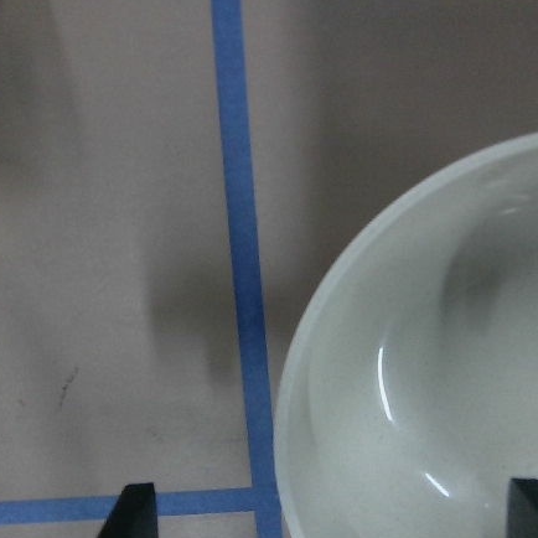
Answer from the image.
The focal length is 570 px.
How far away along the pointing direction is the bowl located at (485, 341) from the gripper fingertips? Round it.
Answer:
0.05 metres
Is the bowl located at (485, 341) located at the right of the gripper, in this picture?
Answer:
yes
